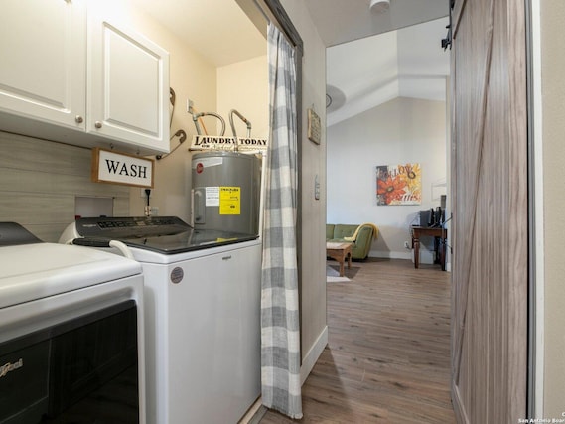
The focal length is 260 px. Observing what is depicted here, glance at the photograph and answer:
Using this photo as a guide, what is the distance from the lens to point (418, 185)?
5.33 m

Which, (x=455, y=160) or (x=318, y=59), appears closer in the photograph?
(x=455, y=160)

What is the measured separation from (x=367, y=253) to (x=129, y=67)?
5.04 metres

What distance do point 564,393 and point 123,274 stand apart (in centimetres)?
110

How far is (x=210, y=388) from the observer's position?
1.07m

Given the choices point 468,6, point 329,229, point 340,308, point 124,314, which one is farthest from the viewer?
point 329,229

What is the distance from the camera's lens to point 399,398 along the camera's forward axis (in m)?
1.50

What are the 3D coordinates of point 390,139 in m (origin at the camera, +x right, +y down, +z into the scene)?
(2.40, -1.60, 5.63)

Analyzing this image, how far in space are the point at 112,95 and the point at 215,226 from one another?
2.84 ft

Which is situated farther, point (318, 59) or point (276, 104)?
point (318, 59)

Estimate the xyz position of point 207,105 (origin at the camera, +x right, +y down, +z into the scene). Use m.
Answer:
(-0.65, -0.91, 2.21)

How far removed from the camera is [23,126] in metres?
1.04

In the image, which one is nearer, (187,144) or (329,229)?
(187,144)

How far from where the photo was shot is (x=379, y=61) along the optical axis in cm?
403

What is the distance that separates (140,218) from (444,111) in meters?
5.86

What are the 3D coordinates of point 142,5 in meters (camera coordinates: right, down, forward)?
(-0.90, -1.33, 1.66)

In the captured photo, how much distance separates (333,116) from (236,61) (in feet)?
13.1

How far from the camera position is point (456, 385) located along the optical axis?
1.38 m

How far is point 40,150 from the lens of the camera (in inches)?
47.1

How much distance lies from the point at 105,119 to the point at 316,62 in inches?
58.1

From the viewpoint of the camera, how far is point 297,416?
4.34 feet

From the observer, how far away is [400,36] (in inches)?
137

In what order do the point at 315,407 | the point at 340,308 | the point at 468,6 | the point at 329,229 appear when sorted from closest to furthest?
the point at 468,6 → the point at 315,407 → the point at 340,308 → the point at 329,229
